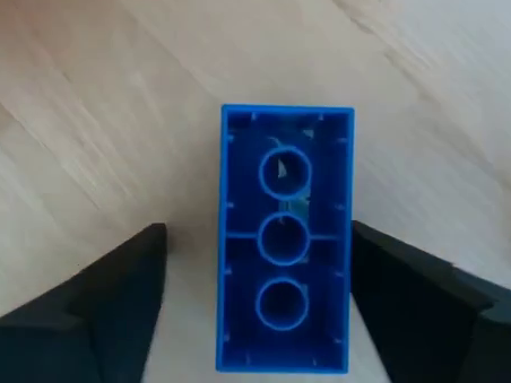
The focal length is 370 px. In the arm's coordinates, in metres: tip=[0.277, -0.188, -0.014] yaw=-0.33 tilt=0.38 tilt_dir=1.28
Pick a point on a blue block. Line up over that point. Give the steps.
Blue block: pixel (285, 191)
Spot straight below the gripper: (258, 239)
Error right in the image ≈ 0.004 m
Error up in the image ≈ 0.015 m
Image right, in the arm's axes = (cos(yaw), sin(yaw)) = (cos(-0.33), sin(-0.33)) = (0.946, -0.324)
Image up, in the arm's axes = (-sin(yaw), cos(yaw)) = (0.324, 0.946)
Move = error right × image right + error up × image up = 0.004 × (0.946, -0.324) + 0.015 × (0.324, 0.946) = (0.009, 0.013) m
Goal = tip + move = (0.277, -0.188) + (0.009, 0.013) = (0.286, -0.175) m
Distance to move = √(0.009² + 0.013²) = 0.016 m
Already lined up (within 0.02 m)? 0.016 < 0.02, so yes
